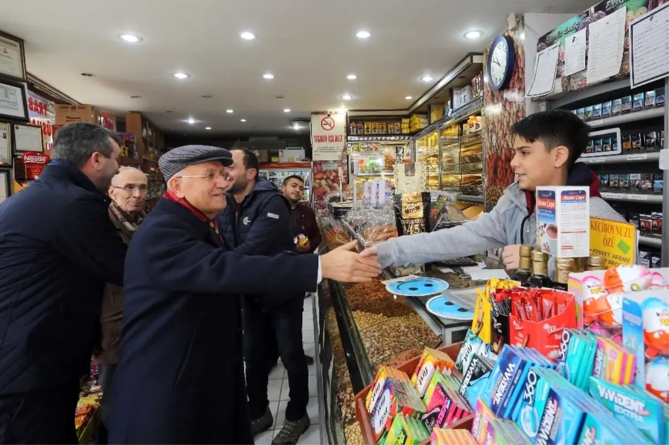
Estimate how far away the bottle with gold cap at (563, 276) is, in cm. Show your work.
Endpoints: (565, 258), (563, 290)
True span ≈ 8.4 cm
Span in pixels = √((565 - 563)² + (290 - 258)²) = 32 px
Focal length ≈ 400 px
Depth = focal length × true span / span in pixels = 400 × 8.4 / 32 = 105.0 cm
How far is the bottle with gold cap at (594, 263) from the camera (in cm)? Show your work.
Endpoints: (586, 262), (604, 262)
True span ≈ 4.5 cm
Span in pixels = 604 - 586 = 18 px
Depth = focal length × true span / span in pixels = 400 × 4.5 / 18 = 100.0 cm
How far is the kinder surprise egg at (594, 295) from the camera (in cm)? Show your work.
Endpoints: (589, 274), (589, 324)
True span ≈ 10.4 cm
Span in pixels = 324 - 274 = 50 px
Depth = focal length × true span / span in pixels = 400 × 10.4 / 50 = 83.2 cm
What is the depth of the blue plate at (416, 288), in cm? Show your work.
Endpoints: (385, 286), (448, 286)
True span ≈ 28.8 cm
Span in pixels = 448 - 385 = 63 px
Depth = focal length × true span / span in pixels = 400 × 28.8 / 63 = 182.9 cm
